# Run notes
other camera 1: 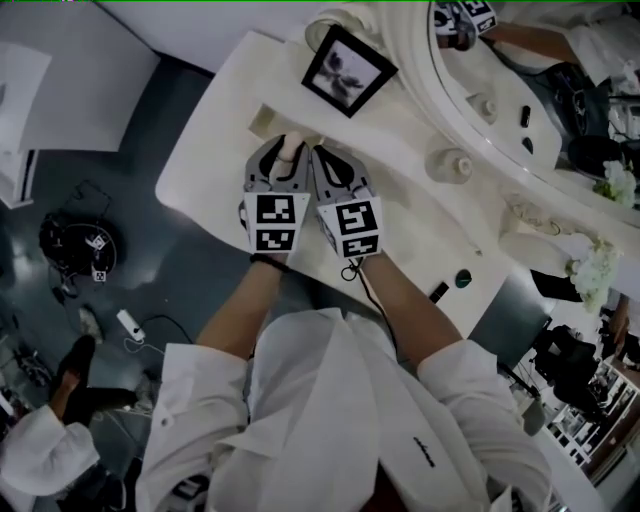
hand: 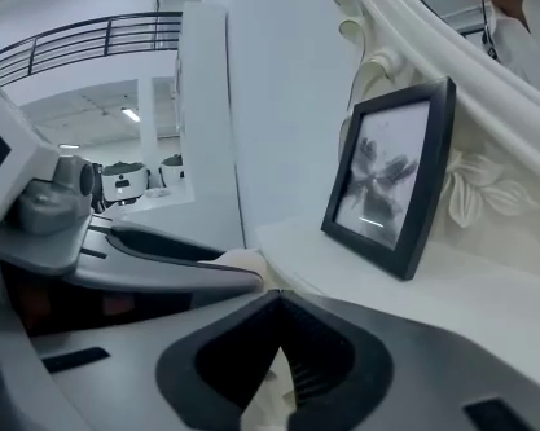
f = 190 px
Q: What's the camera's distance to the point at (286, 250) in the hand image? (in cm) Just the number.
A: 19.8
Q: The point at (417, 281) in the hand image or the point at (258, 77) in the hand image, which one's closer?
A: point at (417, 281) in the hand image
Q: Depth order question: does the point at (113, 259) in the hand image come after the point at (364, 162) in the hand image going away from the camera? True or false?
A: False.
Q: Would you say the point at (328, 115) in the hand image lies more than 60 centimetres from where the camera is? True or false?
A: False.
